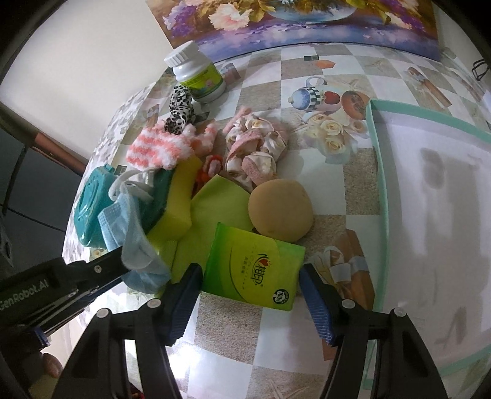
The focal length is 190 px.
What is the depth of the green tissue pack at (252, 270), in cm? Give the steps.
Actual span ≈ 4.4 cm
Endpoints: (244, 302), (262, 235)
Apparent span = √((262 − 244)² + (302 − 235)²) = 69 px
Depth = focal length × actual span ÷ apparent span = 190 × 4.4 ÷ 69 = 12.1 cm
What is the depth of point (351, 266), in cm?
12.4
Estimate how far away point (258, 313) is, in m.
0.137
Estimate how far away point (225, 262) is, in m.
0.113
